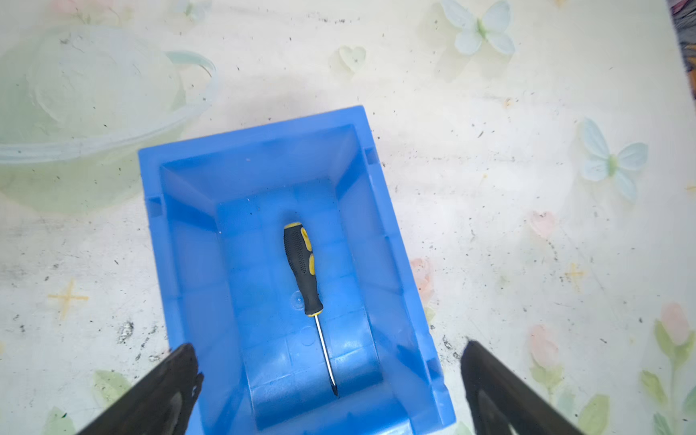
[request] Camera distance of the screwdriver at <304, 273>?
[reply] 10.0 inches.
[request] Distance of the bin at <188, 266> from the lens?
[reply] 7.0 inches.
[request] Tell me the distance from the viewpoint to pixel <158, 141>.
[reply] 10.5 inches.
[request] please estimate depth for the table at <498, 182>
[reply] 13.5 inches.
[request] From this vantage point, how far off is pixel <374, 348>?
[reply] 11.1 inches.
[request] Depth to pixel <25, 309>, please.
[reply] 8.9 inches.
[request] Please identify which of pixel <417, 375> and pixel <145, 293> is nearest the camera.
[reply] Pixel <417, 375>.
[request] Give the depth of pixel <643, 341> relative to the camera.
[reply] 13.7 inches.
